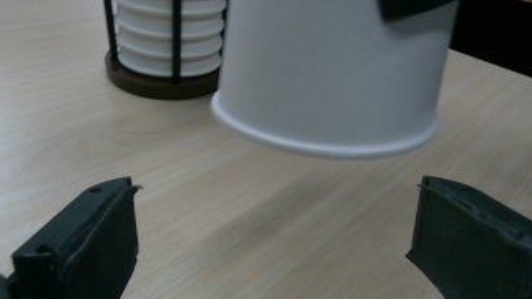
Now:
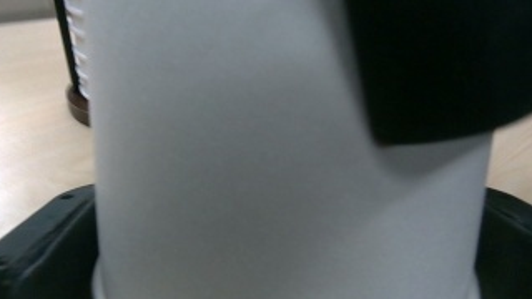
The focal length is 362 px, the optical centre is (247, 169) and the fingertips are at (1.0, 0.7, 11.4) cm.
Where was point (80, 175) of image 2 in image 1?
[126, 134]
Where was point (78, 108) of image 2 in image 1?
[117, 74]
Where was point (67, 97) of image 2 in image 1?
[106, 63]
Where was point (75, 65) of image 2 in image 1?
[115, 34]
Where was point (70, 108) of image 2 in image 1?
[109, 75]
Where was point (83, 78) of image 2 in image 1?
[124, 46]
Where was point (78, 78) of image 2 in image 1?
[117, 47]
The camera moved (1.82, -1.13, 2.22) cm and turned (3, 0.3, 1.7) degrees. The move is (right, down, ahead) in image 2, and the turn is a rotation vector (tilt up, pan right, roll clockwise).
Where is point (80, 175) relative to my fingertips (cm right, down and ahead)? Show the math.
In image 1: (126, 134)
Lens distortion: small
Corrected for the turn = (126, 134) rotated by (-3, -0.3, -1.7) degrees = (124, 157)
Parallax in x = 124 - 80 = 44 px
Pixels from centre = 124 - 247 = -123 px
Depth = (focal length * move right - pixels from centre * move ahead) / parallax = (362 * 1.82 - (-123) * 2.22) / 44 = (658.84 - (-273.06)) / 44 = 931.9 / 44 = 21.2 cm
Right of the camera = (x - centre x) * depth / focal length = (80 - 247) * 21.2 / 362 = -9.8 cm
Down from the camera = (y - centre y) * depth / focal length = (175 - 169) * 21.2 / 362 = 0.4 cm
From the fingertips = (right, down, depth) - fingertips = (-9.8, 0.4, 21.2) - (1.0, 0.7, 11.4) = (-10.8, -0.3, 9.8) cm
Would the fingertips close on that exact spot? no
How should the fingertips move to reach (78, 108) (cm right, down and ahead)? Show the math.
In image 1: (117, 74)
Lens distortion: small
Corrected for the turn = (117, 74) rotated by (-3, -0.3, -1.7) degrees = (114, 98)
Parallax in x = 114 - 78 = 36 px
Pixels from centre = 114 - 247 = -133 px
Depth = (focal length * move right - pixels from centre * move ahead) / parallax = (362 * 1.82 - (-133) * 2.22) / 36 = (658.84 - (-295.26)) / 36 = 954.1 / 36 = 26.5 cm
Right of the camera = (x - centre x) * depth / focal length = (78 - 247) * 26.5 / 362 = -12.4 cm
Down from the camera = (y - centre y) * depth / focal length = (108 - 169) * 26.5 / 362 = -4.5 cm
From the fingertips = (right, down, depth) - fingertips = (-12.4, -4.5, 26.5) - (1.0, 0.7, 11.4) = (-13.4, -5.2, 15.1) cm
Would the fingertips close on that exact spot? no
